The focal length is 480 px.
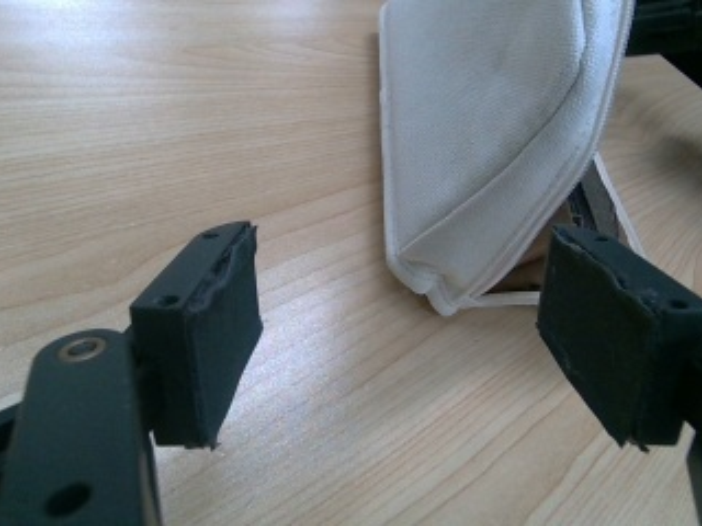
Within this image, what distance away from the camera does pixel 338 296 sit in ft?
0.587

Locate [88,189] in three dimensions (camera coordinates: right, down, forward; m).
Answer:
(-0.093, -0.026, 0.173)

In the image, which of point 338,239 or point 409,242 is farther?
point 338,239

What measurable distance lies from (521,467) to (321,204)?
0.126m

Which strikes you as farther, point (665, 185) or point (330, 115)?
point (665, 185)

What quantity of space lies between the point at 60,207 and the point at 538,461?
0.614 ft

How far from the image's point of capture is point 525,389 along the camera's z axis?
18.0cm

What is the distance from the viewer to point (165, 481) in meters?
0.128

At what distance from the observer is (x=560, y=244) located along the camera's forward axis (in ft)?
0.310

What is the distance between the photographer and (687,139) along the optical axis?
371mm

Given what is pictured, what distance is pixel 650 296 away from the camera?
0.238 feet

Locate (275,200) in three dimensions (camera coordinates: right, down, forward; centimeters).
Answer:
(-3.1, -2.6, 19.7)

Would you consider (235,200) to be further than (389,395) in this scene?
Yes

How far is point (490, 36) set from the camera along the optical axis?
15.2 centimetres

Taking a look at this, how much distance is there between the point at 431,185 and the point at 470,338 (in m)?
0.065

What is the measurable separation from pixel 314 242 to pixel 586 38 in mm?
116

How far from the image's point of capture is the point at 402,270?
171 mm

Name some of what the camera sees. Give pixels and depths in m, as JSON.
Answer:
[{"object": "pouch", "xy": [488, 141], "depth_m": 0.138}]
